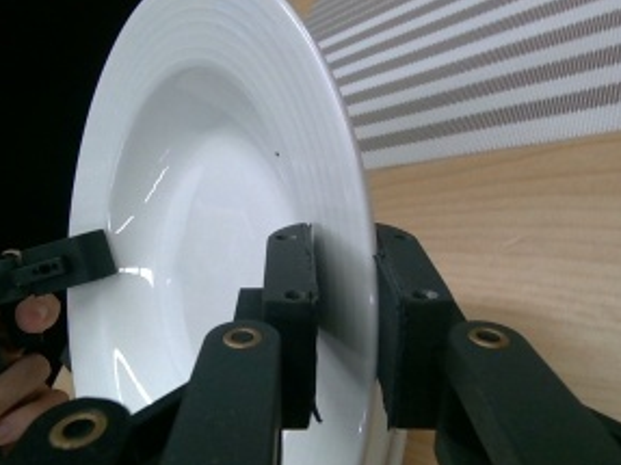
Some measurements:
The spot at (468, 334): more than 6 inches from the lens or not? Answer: No
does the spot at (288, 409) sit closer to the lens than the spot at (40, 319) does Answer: Yes
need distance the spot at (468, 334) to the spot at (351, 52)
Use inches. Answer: 13.6 inches
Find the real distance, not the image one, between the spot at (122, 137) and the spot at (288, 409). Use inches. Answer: 7.0 inches
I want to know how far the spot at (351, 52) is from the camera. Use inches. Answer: 14.8 inches
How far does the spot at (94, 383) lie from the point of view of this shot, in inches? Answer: 9.1 inches
